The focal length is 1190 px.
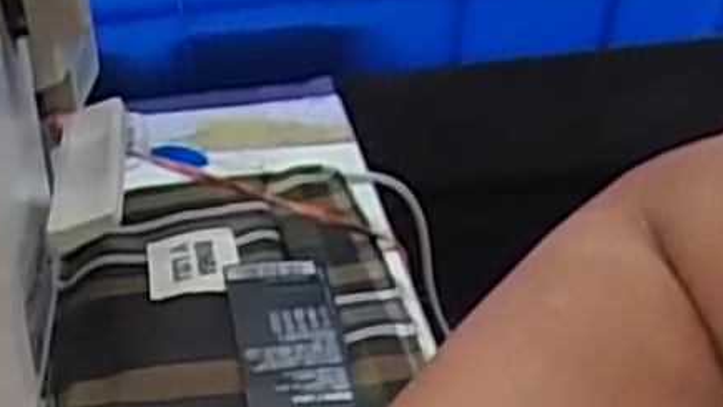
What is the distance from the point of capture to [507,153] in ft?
2.584

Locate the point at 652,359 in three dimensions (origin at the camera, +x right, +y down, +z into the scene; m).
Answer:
(0.070, 0.038, 0.293)

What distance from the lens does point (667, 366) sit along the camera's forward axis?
0.960 ft

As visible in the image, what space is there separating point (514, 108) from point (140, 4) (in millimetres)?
244

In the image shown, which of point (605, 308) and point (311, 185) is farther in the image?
point (311, 185)

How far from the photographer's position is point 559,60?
74.5cm

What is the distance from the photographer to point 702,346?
298mm

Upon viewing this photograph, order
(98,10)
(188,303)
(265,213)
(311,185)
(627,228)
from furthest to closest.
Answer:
(98,10)
(311,185)
(265,213)
(188,303)
(627,228)

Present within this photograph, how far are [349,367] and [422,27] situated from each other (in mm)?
356

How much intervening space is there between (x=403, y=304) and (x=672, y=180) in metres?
0.136

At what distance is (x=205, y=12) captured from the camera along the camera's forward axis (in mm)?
691

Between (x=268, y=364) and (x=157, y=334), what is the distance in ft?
0.191

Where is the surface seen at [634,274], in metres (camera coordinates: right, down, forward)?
(0.069, 0.018, 0.309)

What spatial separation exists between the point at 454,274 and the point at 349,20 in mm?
194

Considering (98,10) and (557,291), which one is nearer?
(557,291)

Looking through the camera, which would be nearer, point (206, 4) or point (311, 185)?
point (311, 185)

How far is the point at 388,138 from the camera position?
2.403 ft

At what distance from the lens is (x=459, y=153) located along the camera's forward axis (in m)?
0.774

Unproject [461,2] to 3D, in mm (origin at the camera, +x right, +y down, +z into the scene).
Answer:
(58, -117, 709)

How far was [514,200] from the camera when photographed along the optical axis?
31.79 inches

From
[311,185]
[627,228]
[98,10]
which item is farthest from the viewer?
[98,10]

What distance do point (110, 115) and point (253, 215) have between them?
71mm

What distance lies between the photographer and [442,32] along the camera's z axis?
71.8 centimetres
